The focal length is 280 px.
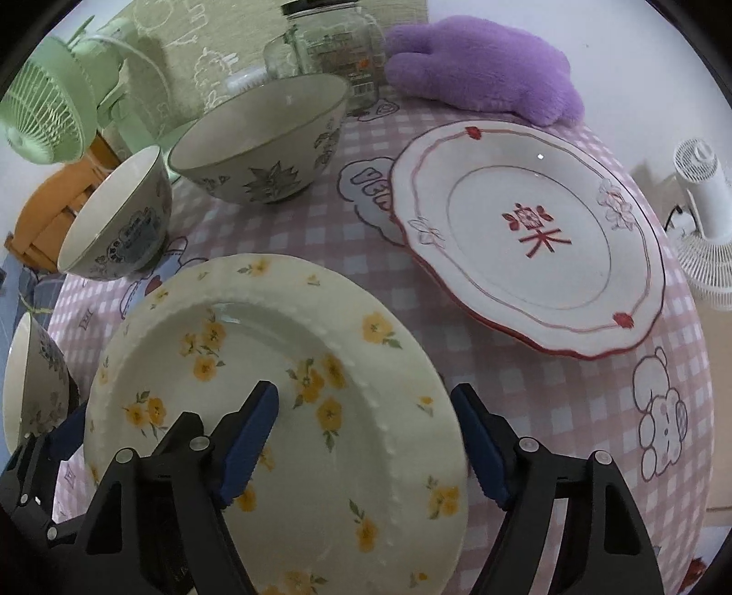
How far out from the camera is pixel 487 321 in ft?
0.325

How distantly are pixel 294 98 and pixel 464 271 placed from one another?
178mm

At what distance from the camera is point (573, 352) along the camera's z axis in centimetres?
8.7

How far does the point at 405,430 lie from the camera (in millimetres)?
86

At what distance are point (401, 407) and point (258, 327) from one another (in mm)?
73

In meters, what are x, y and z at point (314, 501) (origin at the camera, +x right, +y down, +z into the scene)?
(-0.021, 0.079, 0.099)

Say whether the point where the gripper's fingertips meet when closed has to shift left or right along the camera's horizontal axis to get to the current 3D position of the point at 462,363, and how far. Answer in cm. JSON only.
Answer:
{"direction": "right", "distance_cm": 4.5}

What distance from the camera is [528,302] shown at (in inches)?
4.88

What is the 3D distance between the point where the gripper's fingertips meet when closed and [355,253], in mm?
77

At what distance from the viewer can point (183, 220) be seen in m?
0.203

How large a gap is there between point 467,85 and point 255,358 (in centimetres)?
29.3

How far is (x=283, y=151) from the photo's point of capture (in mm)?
120

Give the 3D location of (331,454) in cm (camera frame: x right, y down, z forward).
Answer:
(-1.3, 5.7, 10.5)

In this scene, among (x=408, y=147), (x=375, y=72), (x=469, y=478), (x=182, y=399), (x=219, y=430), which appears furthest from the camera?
(x=375, y=72)

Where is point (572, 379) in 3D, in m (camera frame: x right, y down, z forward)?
(0.106, 0.033, 0.112)

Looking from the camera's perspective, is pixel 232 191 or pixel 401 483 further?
pixel 232 191

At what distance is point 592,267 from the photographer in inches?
5.10

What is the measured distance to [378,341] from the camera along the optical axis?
100mm

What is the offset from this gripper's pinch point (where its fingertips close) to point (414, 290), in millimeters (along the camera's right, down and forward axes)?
(25, -49, 15)

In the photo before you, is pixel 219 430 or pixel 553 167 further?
pixel 553 167

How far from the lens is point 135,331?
12.2 centimetres

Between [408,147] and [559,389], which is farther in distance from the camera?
[408,147]

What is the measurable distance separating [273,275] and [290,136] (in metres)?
0.069

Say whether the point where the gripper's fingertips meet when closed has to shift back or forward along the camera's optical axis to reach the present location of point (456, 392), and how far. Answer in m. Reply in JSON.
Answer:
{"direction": "back", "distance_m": 0.027}

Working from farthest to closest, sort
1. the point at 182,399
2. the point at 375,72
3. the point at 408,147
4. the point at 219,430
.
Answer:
the point at 375,72, the point at 408,147, the point at 182,399, the point at 219,430

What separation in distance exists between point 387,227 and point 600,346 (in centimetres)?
13.2

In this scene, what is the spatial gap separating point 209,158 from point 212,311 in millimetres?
122
